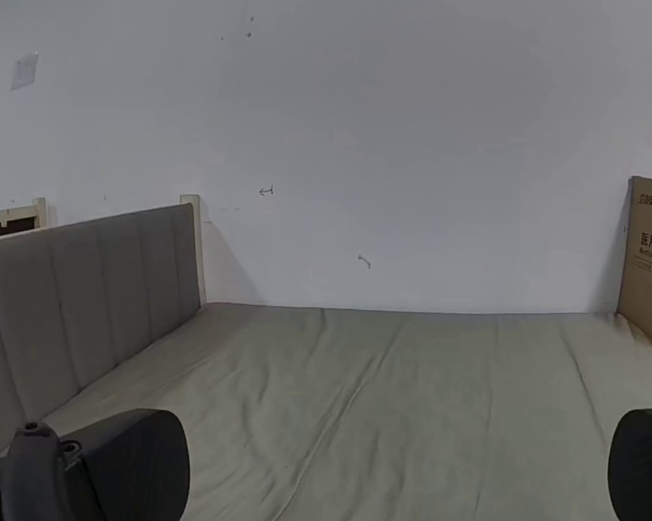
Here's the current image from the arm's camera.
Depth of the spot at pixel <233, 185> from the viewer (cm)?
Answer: 127
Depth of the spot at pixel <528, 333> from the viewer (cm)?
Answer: 99
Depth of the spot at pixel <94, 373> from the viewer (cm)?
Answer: 78
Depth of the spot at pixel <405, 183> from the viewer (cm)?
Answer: 116
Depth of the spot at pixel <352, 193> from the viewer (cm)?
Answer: 120
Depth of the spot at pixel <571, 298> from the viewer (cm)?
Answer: 112
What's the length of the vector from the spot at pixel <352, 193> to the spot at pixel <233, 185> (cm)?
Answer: 41
